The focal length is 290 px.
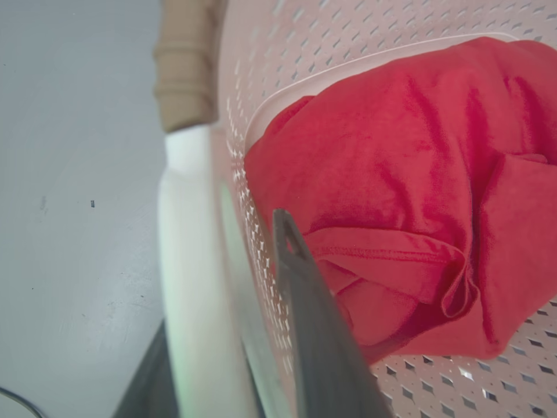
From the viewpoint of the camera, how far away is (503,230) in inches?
8.31

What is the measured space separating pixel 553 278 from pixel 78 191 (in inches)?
19.85

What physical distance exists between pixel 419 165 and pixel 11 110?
1.721 ft

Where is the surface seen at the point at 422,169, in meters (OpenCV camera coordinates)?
(0.101, -0.028, 0.203)

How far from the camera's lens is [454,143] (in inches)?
7.80

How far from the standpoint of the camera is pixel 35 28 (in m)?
0.369

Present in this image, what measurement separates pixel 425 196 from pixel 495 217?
2.21 inches

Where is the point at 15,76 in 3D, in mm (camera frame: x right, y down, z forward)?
(-383, -193, 370)

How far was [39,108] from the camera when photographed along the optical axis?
1.223 feet

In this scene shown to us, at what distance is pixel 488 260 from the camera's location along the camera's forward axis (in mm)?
219

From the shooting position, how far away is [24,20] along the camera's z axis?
36.6 cm

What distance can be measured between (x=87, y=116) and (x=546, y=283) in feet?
1.727

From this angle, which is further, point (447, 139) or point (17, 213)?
point (17, 213)

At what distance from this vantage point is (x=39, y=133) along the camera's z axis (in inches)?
14.60

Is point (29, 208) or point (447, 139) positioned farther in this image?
point (29, 208)

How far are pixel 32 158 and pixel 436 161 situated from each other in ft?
1.600

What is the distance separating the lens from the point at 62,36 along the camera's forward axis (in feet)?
1.229

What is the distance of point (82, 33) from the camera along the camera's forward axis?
37.7 centimetres

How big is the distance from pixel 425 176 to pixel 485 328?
119mm

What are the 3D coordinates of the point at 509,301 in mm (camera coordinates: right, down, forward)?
(170, 68, 214)

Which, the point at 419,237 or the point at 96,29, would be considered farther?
the point at 96,29
